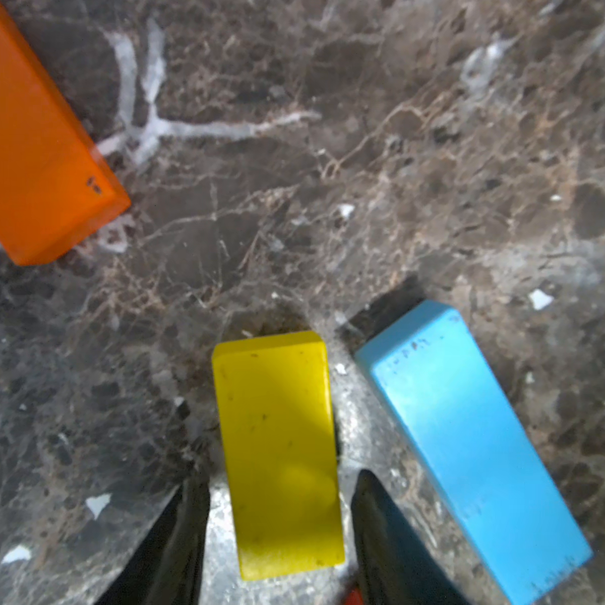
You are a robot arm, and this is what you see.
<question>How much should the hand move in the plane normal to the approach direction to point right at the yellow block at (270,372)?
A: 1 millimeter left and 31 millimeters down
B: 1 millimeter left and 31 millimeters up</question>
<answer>B: 1 millimeter left and 31 millimeters up</answer>
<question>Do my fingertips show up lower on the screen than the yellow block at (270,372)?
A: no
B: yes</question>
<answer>B: yes</answer>
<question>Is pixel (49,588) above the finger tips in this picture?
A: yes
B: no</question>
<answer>B: no</answer>
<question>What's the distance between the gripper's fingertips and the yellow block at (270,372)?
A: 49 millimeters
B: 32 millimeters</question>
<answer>B: 32 millimeters</answer>
